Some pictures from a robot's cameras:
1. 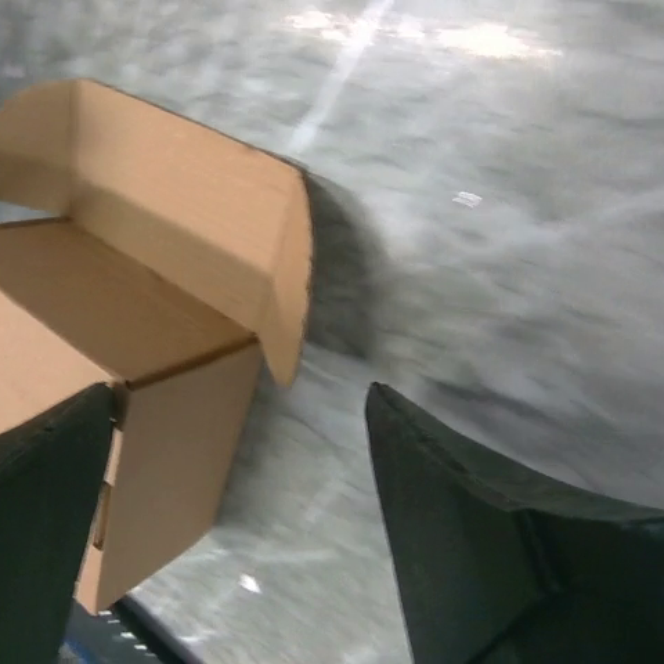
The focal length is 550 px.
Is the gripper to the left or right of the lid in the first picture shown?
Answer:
right
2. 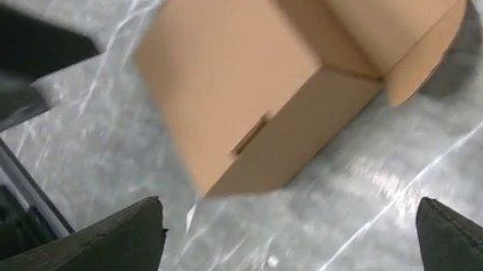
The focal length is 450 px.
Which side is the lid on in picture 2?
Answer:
right
